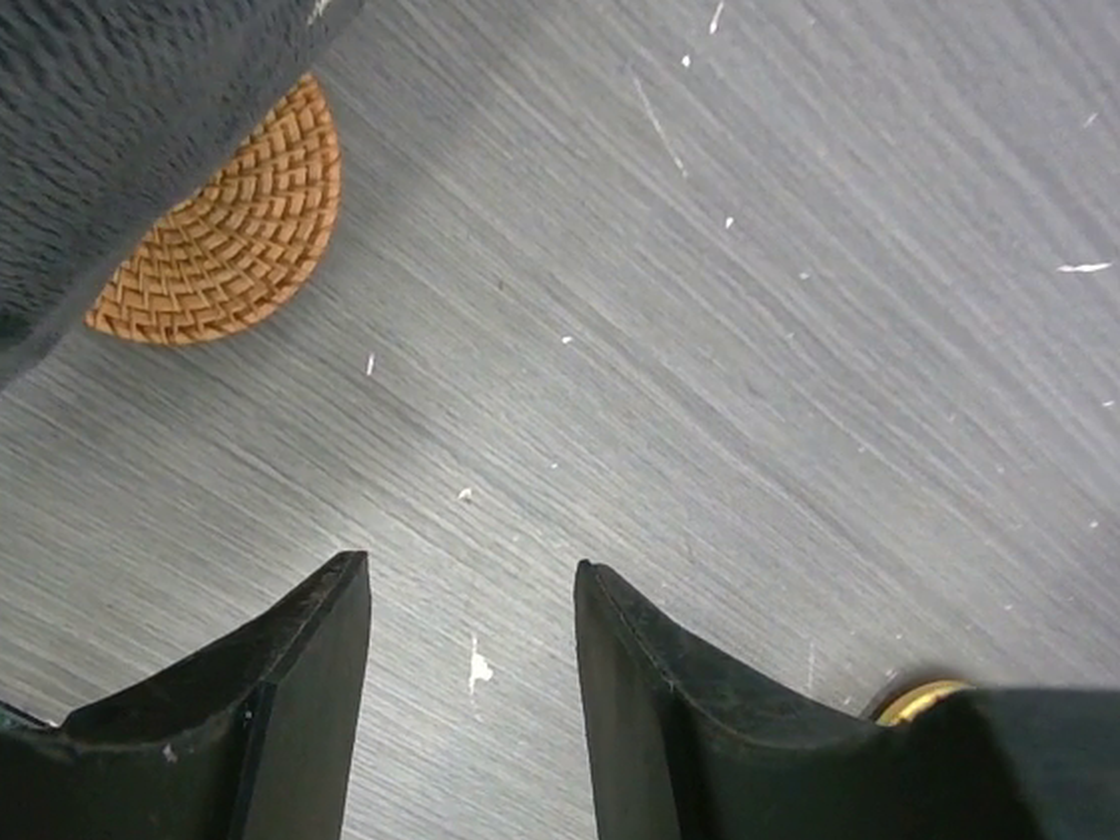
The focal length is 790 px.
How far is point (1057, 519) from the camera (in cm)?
34.2
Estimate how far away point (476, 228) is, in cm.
26.4
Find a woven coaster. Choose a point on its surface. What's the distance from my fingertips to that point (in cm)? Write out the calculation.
Where the fingertips would meet: at (469, 571), depth: about 14.9 cm
Woven coaster: at (230, 254), depth: about 24.4 cm
Ahead = object depth - fingertip depth = 24.4 - 14.9 = 9.5 cm
Right of the fingertips: about -7.6 cm
Down from the fingertips: about -8.8 cm
Total distance = sqrt(ahead^2 + right^2 + down^2) = sqrt(9.5^2 + (-7.6)^2 + (-8.8)^2) = 15.0 cm
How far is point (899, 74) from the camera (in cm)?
28.2
